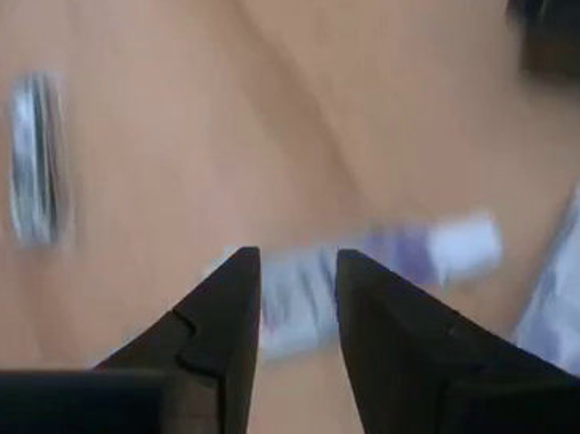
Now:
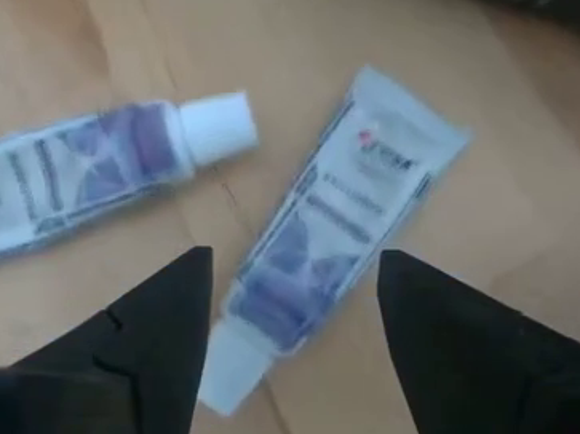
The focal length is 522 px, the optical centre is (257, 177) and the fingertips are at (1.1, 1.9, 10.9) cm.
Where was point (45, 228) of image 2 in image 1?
[324, 331]
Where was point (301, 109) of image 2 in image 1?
[530, 220]
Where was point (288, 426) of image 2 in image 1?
out of view
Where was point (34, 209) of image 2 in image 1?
[317, 314]
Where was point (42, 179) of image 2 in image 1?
[324, 291]
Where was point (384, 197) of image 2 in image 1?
out of view
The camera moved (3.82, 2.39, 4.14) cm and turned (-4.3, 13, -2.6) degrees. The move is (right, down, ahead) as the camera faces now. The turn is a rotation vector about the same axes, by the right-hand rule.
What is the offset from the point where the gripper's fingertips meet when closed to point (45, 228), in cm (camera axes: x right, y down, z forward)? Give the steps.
In image 1: (324, 331)
Lens distortion: small
Corrected for the turn = (324, 331) rotated by (4.3, -13, 2.6) degrees = (199, 289)
Shift in x = 199 - 45 = 154 px
Pixels from centre = 199 - 257 = -58 px
Depth = (focal length · move right - pixels from centre · move ahead) / shift = (522 · 3.82 - (-58) · 4.14) / 154 = (1994.04 - (-240.12)) / 154 = 2234.16 / 154 = 14.5 cm
Right of the camera = (x - centre x) · depth / focal length = (45 - 257) · 14.5 / 522 = -5.9 cm
Down from the camera = (y - centre y) · depth / focal length = (228 - 177) · 14.5 / 522 = 1.4 cm
From the fingertips = (right, down, depth) - fingertips = (-5.9, 1.4, 14.5) - (1.1, 1.9, 10.9) = (-7.0, -0.5, 3.6) cm
Would the fingertips close on that exact spot? no
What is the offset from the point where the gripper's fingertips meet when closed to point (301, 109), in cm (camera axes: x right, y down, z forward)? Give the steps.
In image 1: (530, 220)
Lens distortion: small
Corrected for the turn = (530, 220) rotated by (4.3, -13, 2.6) degrees = (391, 187)
Shift in x = 391 - 301 = 90 px
Pixels from centre = 391 - 257 = 134 px
Depth = (focal length · move right - pixels from centre · move ahead) / shift = (522 · 3.82 - 134 · 4.14) / 90 = (1994.04 - 554.76) / 90 = 1439.28 / 90 = 16.0 cm
Right of the camera = (x - centre x) · depth / focal length = (301 - 257) · 16.0 / 522 = 1.3 cm
Down from the camera = (y - centre y) · depth / focal length = (109 - 177) · 16.0 / 522 = -2.1 cm
From the fingertips = (right, down, depth) - fingertips = (1.3, -2.1, 16.0) - (1.1, 1.9, 10.9) = (0.2, -4.0, 5.1) cm
Would the fingertips close on that exact spot? no
